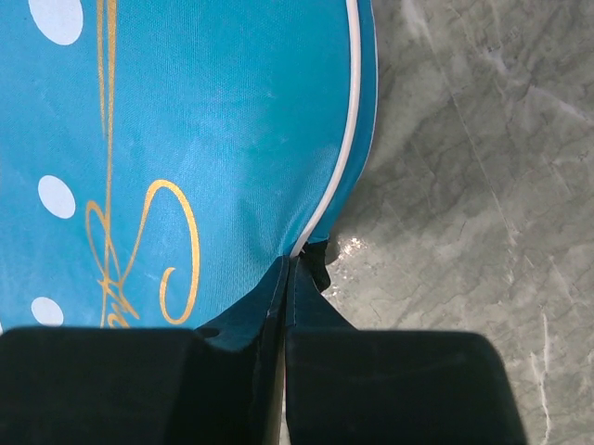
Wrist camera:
How long would a straight line from the spot at pixel (287, 160) to the spot at pixel (204, 185) be? Use centimeters. Round it. Just the number. 3
Which one is deeper in the image, the spot at pixel (114, 286) or the spot at pixel (338, 31)? spot at pixel (114, 286)
Say how far the spot at pixel (32, 79) is from the spot at pixel (443, 173). Use centimeters. Round it. Just the number. 16
What's the depth to the spot at pixel (32, 79)? Use centimeters. Round it. Just the number. 14
the depth at the spot at pixel (328, 111)? Use centimeters. Round it. Just the number. 12
